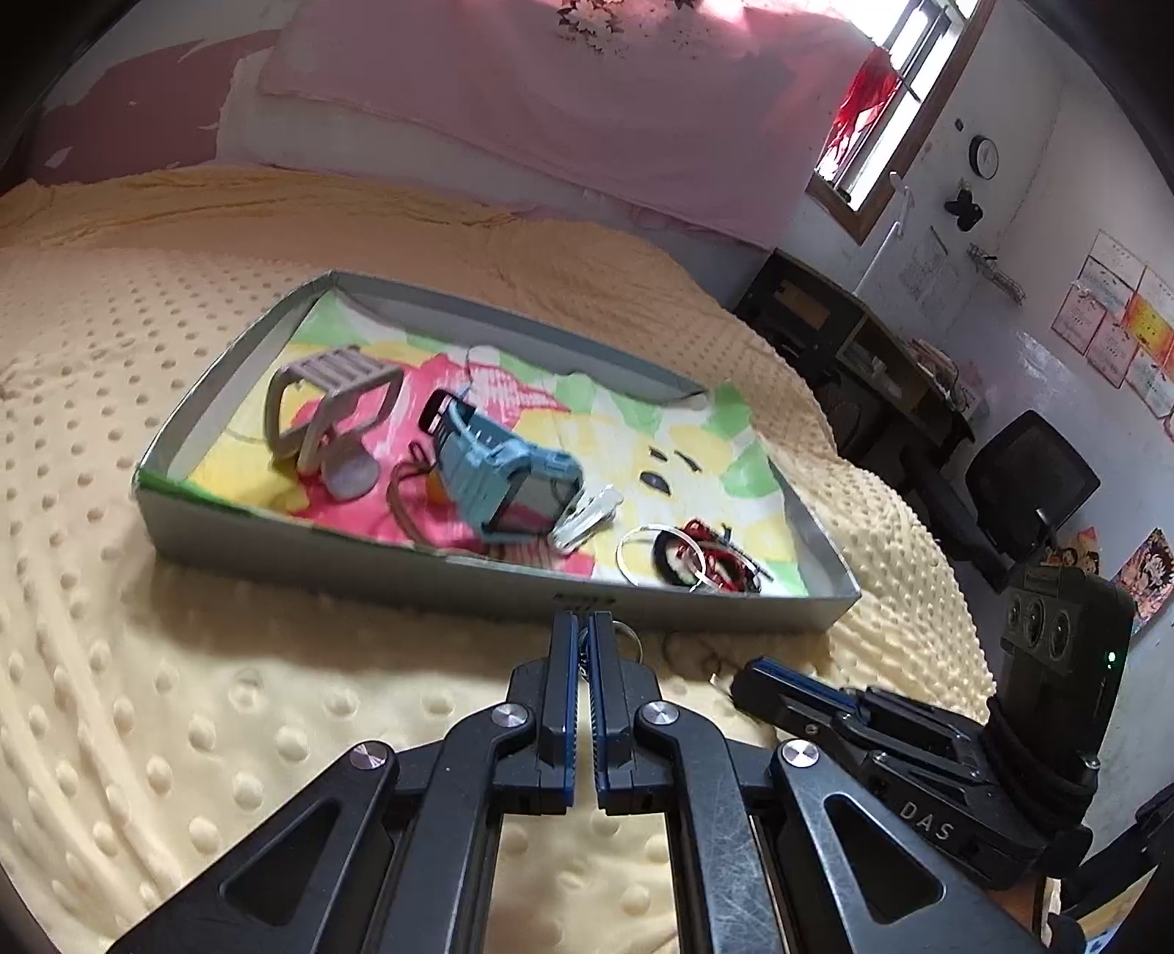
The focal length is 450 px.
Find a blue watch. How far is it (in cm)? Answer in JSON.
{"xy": [511, 488], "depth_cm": 16.4}
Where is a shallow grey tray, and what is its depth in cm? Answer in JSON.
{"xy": [197, 531], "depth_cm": 10.3}
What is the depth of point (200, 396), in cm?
13.3
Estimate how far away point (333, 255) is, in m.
0.452
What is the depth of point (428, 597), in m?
0.142
